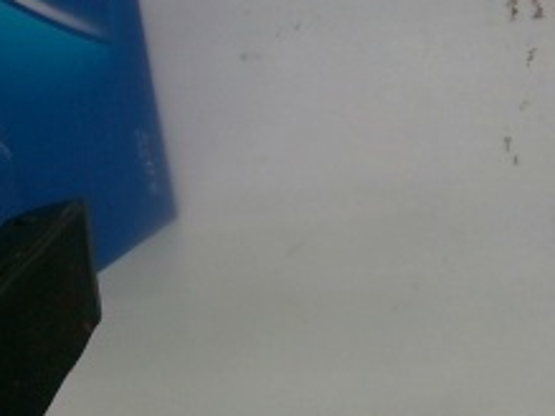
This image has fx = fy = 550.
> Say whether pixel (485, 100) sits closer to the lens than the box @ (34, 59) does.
no
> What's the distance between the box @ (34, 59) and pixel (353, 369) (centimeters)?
23.1 cm
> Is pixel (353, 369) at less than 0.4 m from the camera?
yes
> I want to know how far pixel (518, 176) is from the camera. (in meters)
0.284 m
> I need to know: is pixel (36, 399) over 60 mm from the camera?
yes
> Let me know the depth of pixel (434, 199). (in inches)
11.5 in
